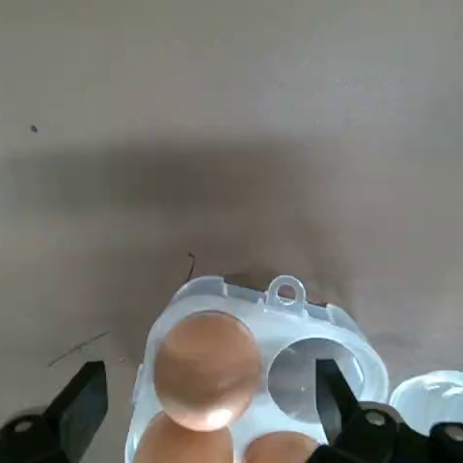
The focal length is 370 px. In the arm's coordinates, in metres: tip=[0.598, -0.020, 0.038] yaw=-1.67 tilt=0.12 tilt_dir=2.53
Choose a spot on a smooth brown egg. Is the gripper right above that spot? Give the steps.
Smooth brown egg: pixel (206, 368)
Where the gripper would land: (214, 363)
Gap right in the picture ≈ -0.001 m
Gap up in the picture ≈ 0.009 m
Picture right, in the arm's axes = (cos(yaw), sin(yaw)) = (cos(-1.67), sin(-1.67)) = (-0.099, -0.995)
Picture up, in the arm's axes = (-sin(yaw), cos(yaw)) = (0.995, -0.099)
Move = gap right · picture right + gap up · picture up = -0.001 · (-0.099, -0.995) + 0.009 · (0.995, -0.099) = (0.009, 0.000) m
New position = tip + move = (0.598, -0.020) + (0.009, 0.000) = (0.607, -0.020) m
Length of the move = √(0.009² + 0.000²) = 0.009 m
Lined up (within 0.02 m)? 0.009 < 0.02, so yes
